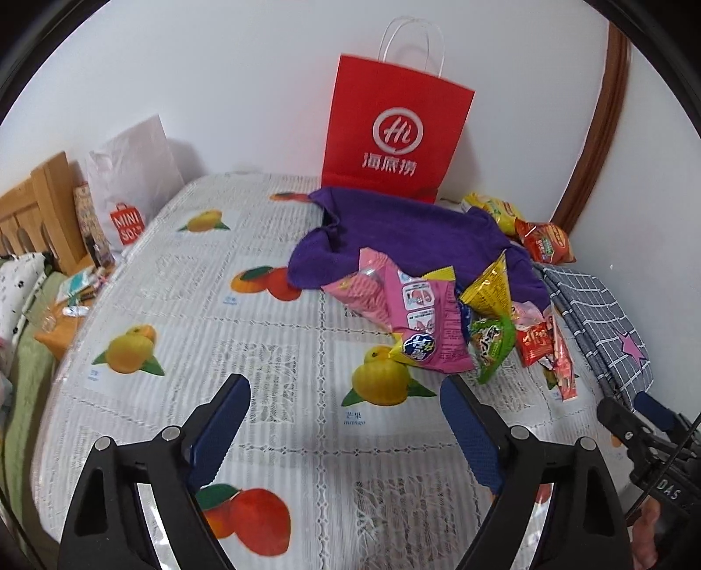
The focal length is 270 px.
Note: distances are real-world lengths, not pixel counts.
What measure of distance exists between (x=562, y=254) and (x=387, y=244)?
0.443 metres

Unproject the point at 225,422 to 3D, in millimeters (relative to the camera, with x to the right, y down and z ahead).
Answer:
(-43, 42, 82)

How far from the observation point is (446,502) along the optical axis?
0.512ft

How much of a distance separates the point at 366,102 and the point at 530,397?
463mm

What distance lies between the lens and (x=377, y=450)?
18.4 centimetres

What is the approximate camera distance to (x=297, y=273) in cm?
29.0

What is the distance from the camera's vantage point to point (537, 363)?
0.271 metres

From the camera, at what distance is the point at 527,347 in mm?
256

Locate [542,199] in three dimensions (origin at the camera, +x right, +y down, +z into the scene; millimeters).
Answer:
(571, -307, 582)

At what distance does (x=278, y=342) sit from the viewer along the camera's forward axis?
241 millimetres

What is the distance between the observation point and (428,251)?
390mm

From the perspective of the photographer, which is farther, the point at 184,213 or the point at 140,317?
the point at 184,213

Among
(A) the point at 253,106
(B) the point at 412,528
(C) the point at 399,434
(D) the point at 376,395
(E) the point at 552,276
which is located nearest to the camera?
(B) the point at 412,528

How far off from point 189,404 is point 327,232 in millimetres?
242

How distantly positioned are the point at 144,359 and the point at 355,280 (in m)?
0.216

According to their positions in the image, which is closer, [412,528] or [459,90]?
[412,528]

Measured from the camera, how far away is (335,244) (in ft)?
1.126

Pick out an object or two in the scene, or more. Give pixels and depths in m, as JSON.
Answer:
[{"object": "fruit-print tablecloth", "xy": [272, 342], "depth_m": 0.240}, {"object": "white shopping bag", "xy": [132, 184], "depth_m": 0.351}, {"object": "yellow pyramid pack", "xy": [489, 290], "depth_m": 0.247}, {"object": "green pyramid pack", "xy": [493, 344], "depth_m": 0.233}, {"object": "pink bag", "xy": [432, 325], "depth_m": 0.219}]
